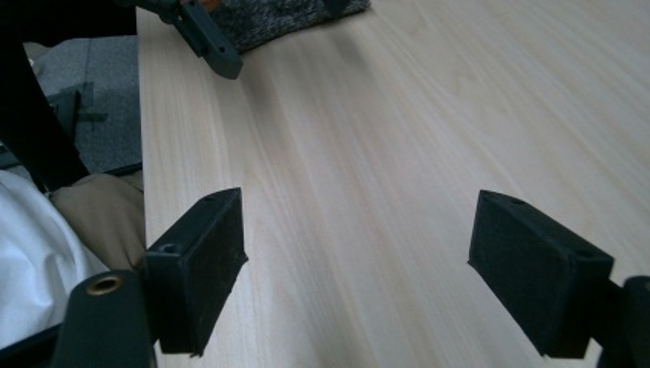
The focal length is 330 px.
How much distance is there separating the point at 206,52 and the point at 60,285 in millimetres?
200

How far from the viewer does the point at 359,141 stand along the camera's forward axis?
0.769ft

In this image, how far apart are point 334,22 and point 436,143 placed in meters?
0.164

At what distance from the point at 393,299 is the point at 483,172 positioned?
104 mm

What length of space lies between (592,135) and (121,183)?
15.39 inches

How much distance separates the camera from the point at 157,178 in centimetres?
22.5

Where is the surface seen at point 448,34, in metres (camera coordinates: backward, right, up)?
(-0.294, 0.109, 0.132)

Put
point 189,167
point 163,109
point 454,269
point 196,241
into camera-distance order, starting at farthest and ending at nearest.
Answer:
point 163,109 > point 189,167 > point 454,269 > point 196,241

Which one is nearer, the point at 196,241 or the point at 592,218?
the point at 196,241

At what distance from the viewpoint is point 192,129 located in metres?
0.248

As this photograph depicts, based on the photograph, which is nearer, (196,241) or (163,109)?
(196,241)

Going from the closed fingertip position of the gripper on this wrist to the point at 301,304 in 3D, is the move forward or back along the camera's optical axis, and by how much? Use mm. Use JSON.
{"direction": "forward", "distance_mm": 65}

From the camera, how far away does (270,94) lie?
264mm

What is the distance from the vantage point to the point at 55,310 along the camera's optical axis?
9.10 inches

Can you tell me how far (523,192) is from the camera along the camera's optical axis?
206 mm

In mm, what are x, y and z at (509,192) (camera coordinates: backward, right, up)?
(-207, 115, -5)

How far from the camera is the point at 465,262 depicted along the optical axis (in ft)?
0.606

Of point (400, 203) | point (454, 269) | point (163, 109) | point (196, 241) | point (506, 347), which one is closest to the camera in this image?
point (196, 241)

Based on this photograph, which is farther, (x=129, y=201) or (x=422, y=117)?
(x=129, y=201)

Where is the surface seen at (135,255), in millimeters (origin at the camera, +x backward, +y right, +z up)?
(-289, -165, -62)

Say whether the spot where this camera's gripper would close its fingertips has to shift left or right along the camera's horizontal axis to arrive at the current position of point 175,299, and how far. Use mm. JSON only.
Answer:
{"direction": "left", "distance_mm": 39}

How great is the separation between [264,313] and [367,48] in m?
0.229

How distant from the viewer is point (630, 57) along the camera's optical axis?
10.49 inches

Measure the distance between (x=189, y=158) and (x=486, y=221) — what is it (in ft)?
0.658

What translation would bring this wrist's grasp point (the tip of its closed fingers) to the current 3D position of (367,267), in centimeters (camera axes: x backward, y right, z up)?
(-7.4, 1.5, -4.0)

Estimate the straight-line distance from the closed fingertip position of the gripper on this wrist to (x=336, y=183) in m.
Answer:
0.105

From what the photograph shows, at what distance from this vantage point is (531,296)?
0.248 feet
